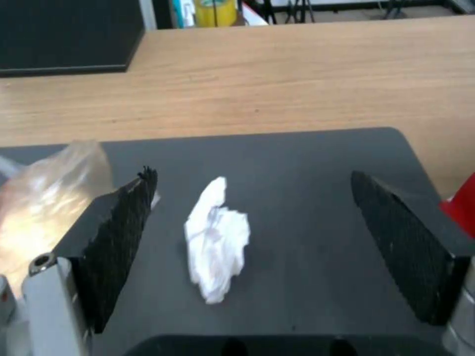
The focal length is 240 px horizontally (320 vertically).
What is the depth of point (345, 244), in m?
0.206
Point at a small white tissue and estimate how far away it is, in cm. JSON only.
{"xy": [216, 231], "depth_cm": 18.3}
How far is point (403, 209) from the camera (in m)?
0.089
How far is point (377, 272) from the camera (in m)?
0.194
